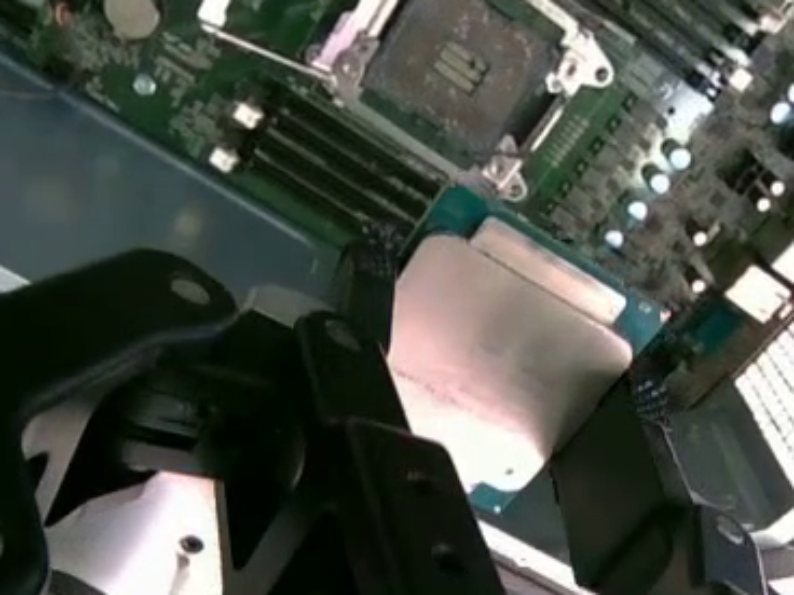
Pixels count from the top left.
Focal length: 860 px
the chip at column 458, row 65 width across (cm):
5.7
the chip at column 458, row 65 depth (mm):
328
